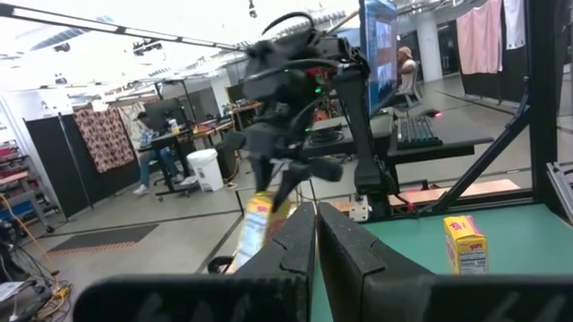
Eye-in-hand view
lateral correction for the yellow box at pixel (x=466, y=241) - right
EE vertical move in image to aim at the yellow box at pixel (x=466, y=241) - down
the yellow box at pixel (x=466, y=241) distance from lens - 42.7 centimeters
